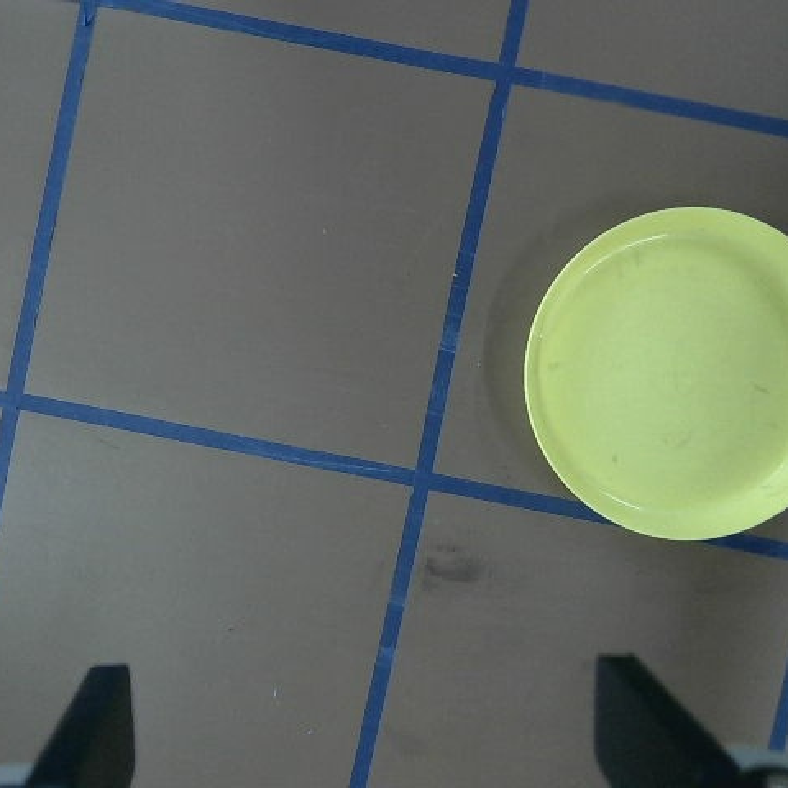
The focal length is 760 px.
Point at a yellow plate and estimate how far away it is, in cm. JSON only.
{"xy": [675, 370], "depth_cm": 43.6}
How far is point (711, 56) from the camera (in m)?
0.432
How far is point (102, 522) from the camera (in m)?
0.446
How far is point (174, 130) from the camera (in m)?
0.437
